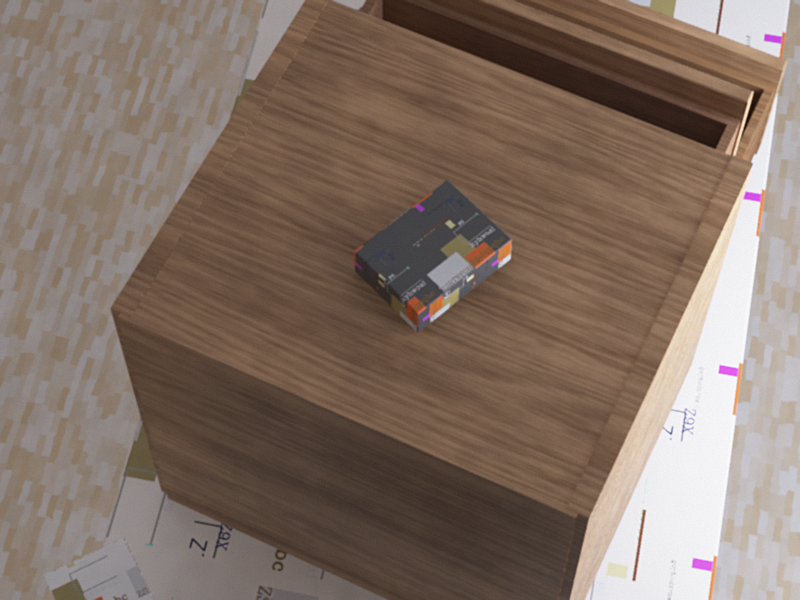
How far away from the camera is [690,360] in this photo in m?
1.658

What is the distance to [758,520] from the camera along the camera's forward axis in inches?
89.72

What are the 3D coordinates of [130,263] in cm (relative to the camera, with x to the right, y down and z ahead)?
(-35.3, -4.8, 245.1)

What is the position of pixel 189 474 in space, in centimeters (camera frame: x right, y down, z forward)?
(-17.6, 14.6, 156.4)

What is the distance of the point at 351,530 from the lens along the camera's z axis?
1.498 metres

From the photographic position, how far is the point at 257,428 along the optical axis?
1406 millimetres

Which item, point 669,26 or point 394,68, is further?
point 669,26

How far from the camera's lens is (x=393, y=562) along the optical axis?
151.5cm

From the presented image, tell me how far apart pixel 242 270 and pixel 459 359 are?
0.173 meters

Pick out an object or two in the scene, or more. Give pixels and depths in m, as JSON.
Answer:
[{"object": "box", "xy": [432, 255], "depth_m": 1.339}]

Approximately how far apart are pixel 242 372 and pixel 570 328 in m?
0.237

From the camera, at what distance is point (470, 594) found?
149.5 cm

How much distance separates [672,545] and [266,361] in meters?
0.473

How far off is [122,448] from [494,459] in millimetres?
1109

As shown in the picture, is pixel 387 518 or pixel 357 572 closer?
pixel 387 518

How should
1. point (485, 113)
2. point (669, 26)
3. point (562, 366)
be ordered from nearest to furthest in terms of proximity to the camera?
point (562, 366), point (485, 113), point (669, 26)

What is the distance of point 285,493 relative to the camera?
149.6 centimetres

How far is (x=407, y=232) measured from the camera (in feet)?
4.424
